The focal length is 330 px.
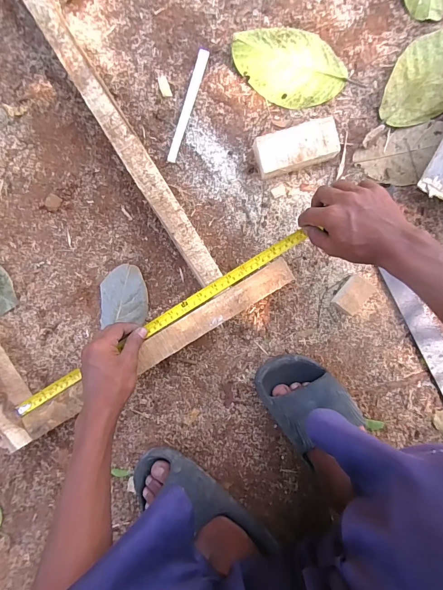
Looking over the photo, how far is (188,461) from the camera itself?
519mm

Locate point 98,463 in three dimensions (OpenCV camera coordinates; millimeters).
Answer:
(-142, 196, 385)

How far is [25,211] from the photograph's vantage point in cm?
55.9

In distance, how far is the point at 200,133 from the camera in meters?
0.545

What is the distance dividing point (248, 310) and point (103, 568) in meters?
0.361

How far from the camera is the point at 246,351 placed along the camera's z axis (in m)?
0.538

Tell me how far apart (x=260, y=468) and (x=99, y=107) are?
609 millimetres

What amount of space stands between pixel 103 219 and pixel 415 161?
20.14 inches

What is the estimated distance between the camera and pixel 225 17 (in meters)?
0.543

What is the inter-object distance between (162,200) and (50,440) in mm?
436

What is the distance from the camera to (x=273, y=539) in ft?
1.658

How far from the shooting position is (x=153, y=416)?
1.783 feet

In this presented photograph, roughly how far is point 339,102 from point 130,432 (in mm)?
638

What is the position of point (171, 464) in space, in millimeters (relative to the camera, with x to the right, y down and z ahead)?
(-75, 259, 506)

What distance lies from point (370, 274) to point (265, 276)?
0.593ft

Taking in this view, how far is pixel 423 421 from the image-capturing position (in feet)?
1.706

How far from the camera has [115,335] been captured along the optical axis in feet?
1.468

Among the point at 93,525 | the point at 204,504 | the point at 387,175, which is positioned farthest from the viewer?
the point at 387,175

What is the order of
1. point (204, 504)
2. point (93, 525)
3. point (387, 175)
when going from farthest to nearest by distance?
point (387, 175)
point (204, 504)
point (93, 525)

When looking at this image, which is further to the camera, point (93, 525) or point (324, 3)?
point (324, 3)

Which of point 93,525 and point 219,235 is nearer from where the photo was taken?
point 93,525

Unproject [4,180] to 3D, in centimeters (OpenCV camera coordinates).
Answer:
(-36.5, -19.2, 55.9)

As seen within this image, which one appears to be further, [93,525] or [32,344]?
[32,344]
